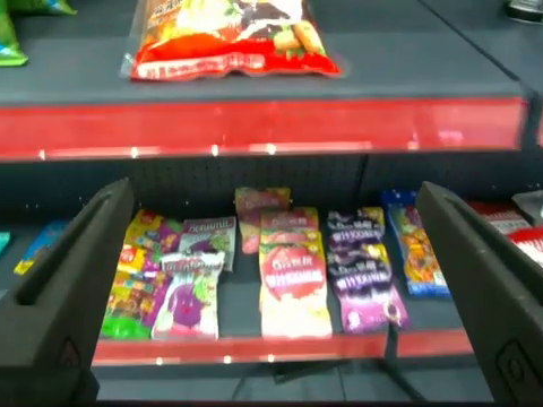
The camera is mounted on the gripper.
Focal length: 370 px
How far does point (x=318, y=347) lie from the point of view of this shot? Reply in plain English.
Measured from the camera, point (x=318, y=347) is 0.603 m away.
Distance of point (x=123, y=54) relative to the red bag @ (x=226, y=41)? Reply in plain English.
The Euclidean distance from the red bag @ (x=226, y=41) to point (x=123, y=54) measures 0.115 m.
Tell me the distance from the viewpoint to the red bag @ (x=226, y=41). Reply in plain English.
The estimated depth of the red bag @ (x=226, y=41) from the camera is 0.311 m.
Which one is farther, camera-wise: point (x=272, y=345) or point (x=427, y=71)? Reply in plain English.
Between point (x=427, y=71) and point (x=272, y=345), the one that lies farther from the camera is point (x=272, y=345).
